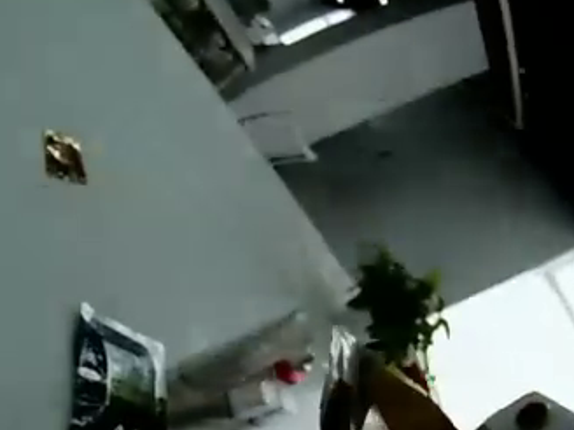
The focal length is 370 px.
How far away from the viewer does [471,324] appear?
2.217 m

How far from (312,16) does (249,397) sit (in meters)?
5.796

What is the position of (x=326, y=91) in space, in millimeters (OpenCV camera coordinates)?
(289, -961, 2753)

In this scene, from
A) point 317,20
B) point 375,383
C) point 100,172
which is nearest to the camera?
point 375,383

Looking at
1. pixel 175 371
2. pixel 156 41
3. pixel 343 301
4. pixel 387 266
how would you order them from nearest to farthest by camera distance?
1. pixel 175 371
2. pixel 156 41
3. pixel 387 266
4. pixel 343 301

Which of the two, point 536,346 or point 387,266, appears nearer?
point 387,266

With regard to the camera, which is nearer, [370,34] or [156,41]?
[156,41]

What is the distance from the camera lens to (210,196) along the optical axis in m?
0.728

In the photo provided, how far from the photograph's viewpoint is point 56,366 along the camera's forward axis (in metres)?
0.247

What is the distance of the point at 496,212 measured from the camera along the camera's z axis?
2575 mm

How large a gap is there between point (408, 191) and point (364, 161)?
53.9 cm

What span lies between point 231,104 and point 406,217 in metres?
1.617

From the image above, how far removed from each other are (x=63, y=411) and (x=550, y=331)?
2646 millimetres

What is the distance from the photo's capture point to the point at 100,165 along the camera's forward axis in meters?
0.441

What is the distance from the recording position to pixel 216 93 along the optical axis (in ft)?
3.678

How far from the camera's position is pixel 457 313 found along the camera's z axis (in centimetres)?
230.6

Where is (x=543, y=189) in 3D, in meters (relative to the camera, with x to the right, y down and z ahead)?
(2.063, -0.298, 2.508)

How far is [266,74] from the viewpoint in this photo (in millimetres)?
2705

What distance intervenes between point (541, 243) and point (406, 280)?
6.244 feet

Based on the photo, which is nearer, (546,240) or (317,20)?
(546,240)

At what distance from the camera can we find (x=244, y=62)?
2308 mm

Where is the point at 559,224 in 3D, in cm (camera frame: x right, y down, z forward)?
(207.3, -2.0, 230.2)

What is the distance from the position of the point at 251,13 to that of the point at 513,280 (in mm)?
3823
